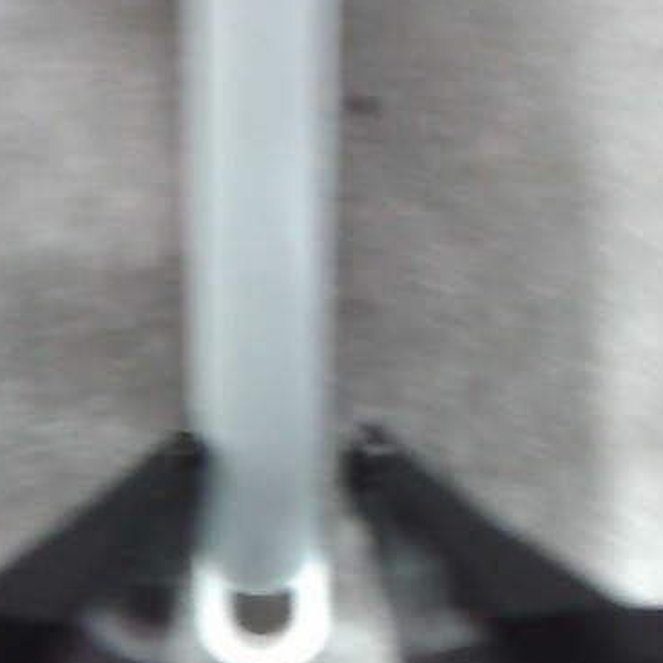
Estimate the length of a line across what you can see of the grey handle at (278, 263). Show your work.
Actual span ≈ 2.4 cm
Endpoints: (185, 263), (332, 263)
Apparent span = 332 - 185 = 147 px
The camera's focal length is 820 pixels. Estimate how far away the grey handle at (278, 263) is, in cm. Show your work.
Depth = focal length × actual span / apparent span = 820 × 2.4 / 147 = 13.4 cm
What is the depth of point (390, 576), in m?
0.113
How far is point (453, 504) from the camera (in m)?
0.102
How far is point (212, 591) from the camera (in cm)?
13.0
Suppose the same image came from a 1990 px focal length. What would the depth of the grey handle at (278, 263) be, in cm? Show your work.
Depth = focal length × actual span / apparent span = 1990 × 2.4 / 147 = 32.5 cm
